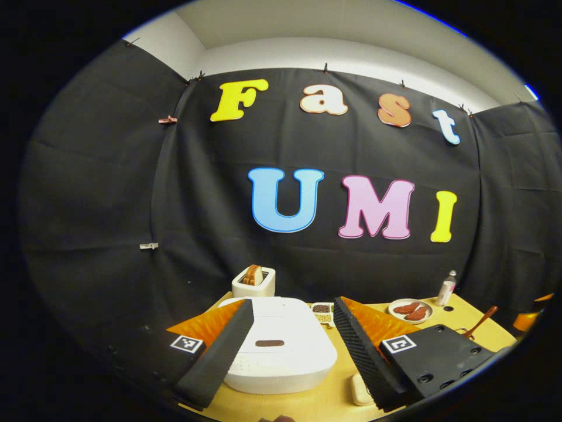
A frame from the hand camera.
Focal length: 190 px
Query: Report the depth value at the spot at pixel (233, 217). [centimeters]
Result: approx. 82.3 centimeters
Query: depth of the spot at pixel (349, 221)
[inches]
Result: approx. 29.7 inches
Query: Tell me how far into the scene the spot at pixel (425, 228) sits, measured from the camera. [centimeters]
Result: approx. 68.5 centimeters
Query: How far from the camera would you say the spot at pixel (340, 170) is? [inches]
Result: approx. 30.5 inches
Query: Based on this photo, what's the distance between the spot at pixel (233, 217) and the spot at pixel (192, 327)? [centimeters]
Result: approx. 75.3 centimeters
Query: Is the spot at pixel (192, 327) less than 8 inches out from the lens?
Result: yes
